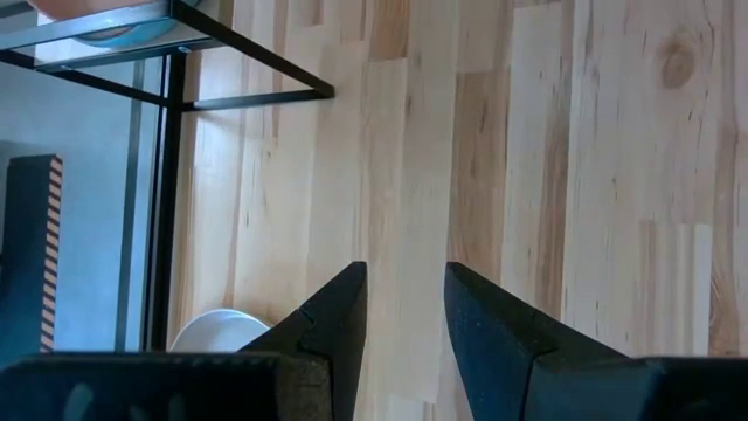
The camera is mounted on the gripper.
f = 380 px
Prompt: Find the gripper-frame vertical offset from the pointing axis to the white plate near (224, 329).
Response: 194 mm down.

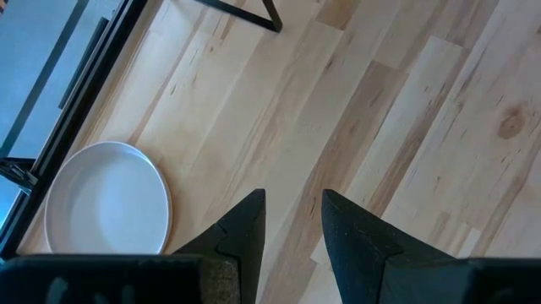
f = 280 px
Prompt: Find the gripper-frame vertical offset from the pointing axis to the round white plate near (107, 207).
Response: 136 mm down.

